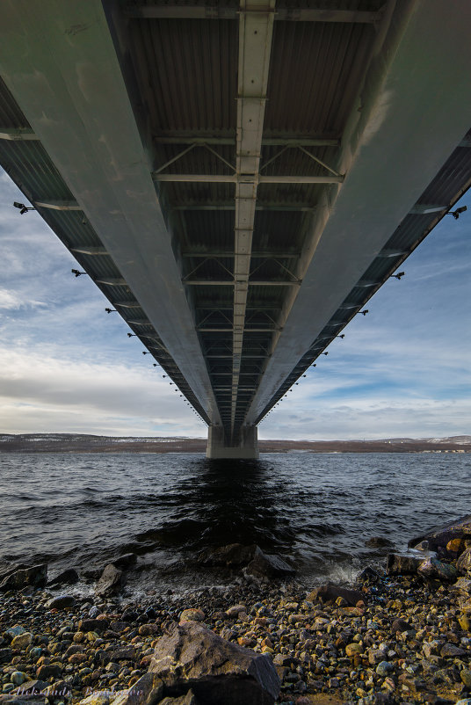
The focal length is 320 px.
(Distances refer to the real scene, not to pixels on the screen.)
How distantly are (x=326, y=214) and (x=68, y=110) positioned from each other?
5.33 meters

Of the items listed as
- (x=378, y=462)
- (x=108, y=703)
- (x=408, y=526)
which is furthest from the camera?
(x=378, y=462)

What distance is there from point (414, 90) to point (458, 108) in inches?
32.2

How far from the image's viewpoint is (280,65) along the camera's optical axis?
5.27 meters

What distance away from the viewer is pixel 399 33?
4.05 meters

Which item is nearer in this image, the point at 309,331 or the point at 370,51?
the point at 370,51

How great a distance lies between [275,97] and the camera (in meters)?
5.73

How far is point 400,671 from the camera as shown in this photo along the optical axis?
3.44 meters

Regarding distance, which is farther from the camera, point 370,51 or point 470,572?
point 470,572

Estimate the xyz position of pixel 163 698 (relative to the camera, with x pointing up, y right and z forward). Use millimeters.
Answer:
(-2974, -616, 2736)

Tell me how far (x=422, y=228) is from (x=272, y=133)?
16.7 feet

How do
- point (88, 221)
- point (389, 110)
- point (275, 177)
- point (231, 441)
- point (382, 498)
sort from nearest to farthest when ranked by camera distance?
point (389, 110), point (275, 177), point (88, 221), point (382, 498), point (231, 441)

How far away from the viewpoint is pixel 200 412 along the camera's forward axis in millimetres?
44406

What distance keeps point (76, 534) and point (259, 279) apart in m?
10.9

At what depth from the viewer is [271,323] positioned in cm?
1481

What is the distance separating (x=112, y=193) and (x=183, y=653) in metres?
7.50

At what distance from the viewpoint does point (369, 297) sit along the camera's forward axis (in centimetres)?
1249

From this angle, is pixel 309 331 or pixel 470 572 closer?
pixel 470 572

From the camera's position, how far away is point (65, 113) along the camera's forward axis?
5000 mm

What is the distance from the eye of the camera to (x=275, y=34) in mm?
4910

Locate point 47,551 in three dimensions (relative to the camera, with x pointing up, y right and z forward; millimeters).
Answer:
(-5694, -5392, 9102)

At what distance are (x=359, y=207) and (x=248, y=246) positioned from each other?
279 cm

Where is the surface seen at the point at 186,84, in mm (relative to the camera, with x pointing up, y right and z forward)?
(4682, -853, 5566)
